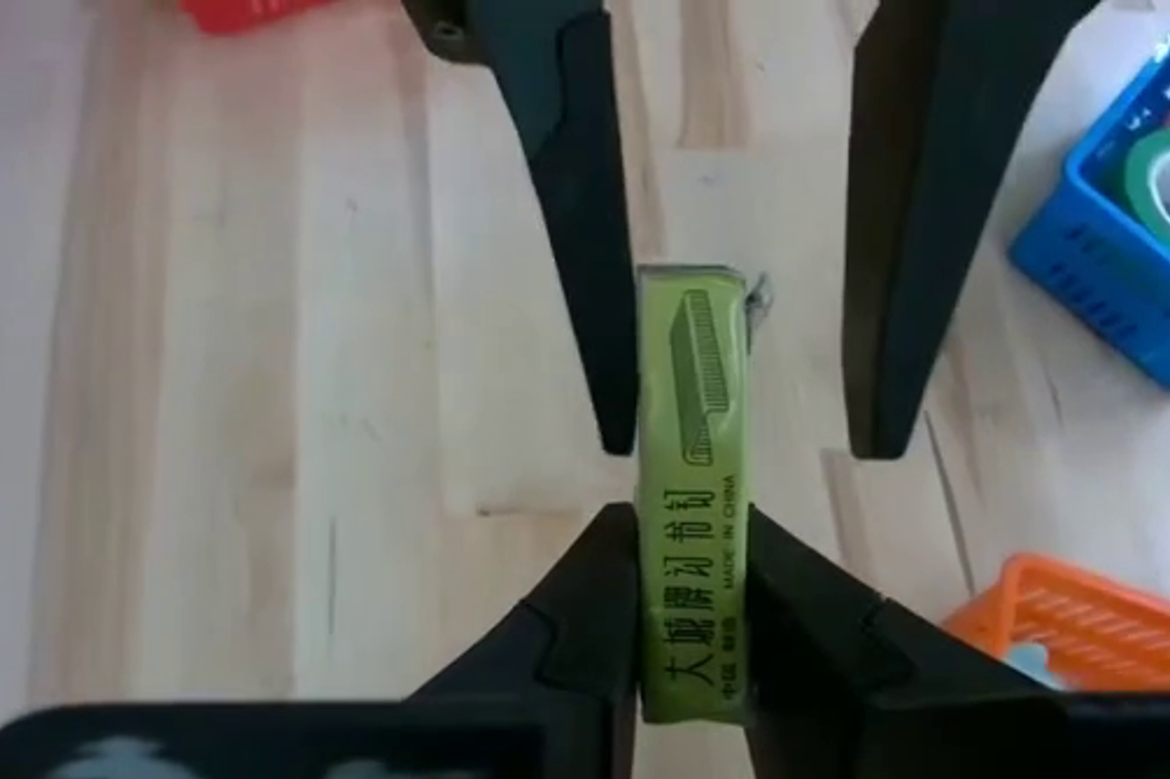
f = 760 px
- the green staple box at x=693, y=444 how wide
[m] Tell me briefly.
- 0.012 m wide.
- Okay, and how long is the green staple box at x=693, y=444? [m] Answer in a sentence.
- I'd put the green staple box at x=693, y=444 at 0.050 m.
